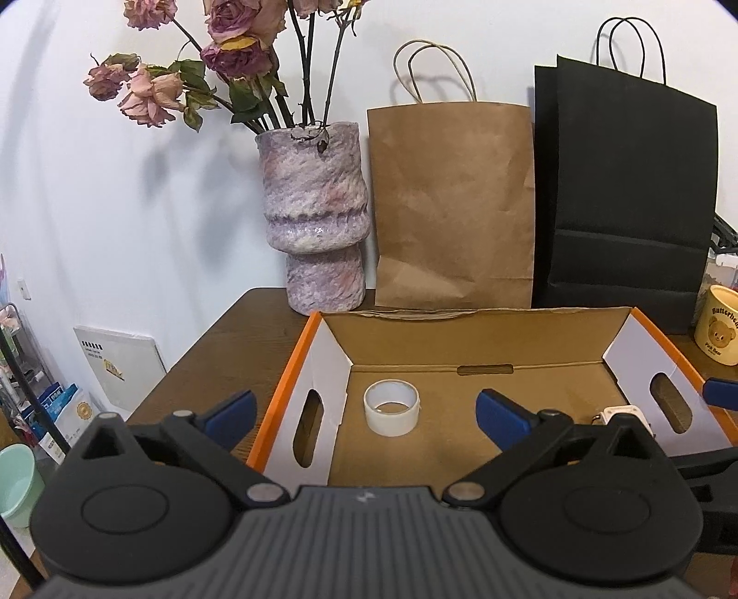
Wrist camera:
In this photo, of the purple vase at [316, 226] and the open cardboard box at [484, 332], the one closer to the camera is the open cardboard box.
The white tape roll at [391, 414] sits 25.2 cm from the camera.
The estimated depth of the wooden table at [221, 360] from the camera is 36.8 cm.
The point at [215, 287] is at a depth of 59.5 cm.
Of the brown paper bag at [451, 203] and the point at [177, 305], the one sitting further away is the point at [177, 305].
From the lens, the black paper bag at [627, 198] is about 29.0 cm away.
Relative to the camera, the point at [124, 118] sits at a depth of 45.8 cm.
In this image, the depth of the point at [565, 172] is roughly 29.8 cm.
